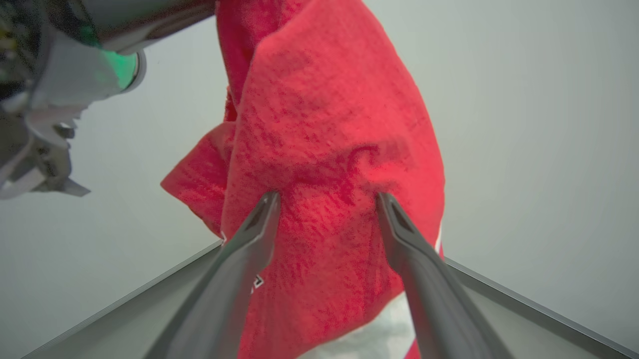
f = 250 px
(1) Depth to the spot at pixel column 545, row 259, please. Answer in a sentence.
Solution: The camera sees the spot at pixel column 545, row 259 at a depth of 48.8 centimeters.
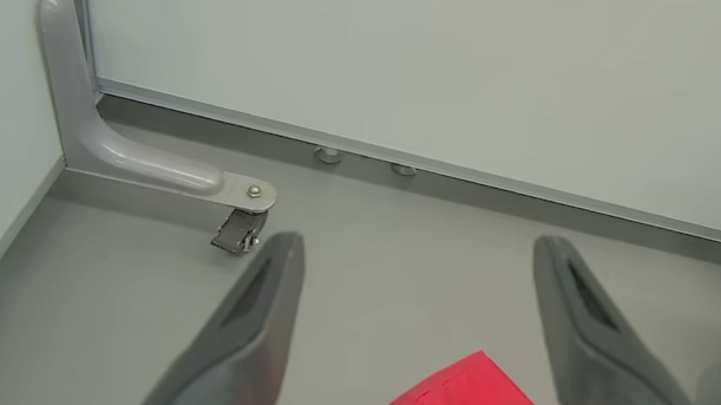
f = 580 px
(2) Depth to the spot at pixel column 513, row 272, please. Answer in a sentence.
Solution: The camera sees the spot at pixel column 513, row 272 at a depth of 72.7 centimeters.
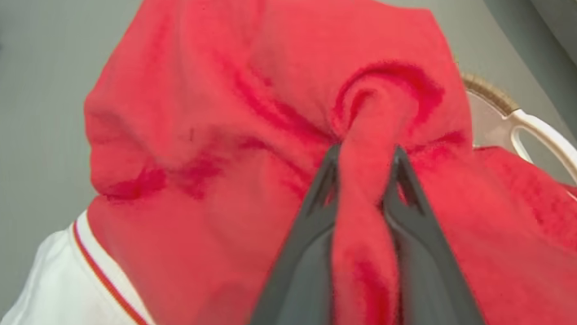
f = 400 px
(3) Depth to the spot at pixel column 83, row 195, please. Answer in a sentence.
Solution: The camera sees the spot at pixel column 83, row 195 at a depth of 39.6 centimeters.
